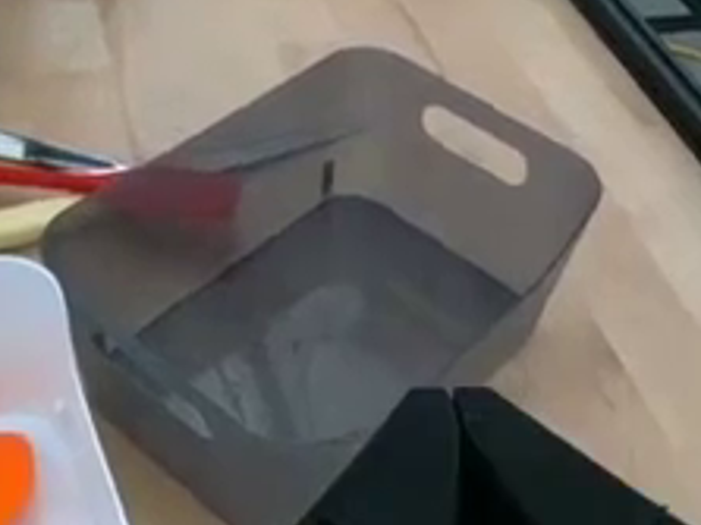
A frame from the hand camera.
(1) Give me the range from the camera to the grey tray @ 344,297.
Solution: It's about 46.2cm away.
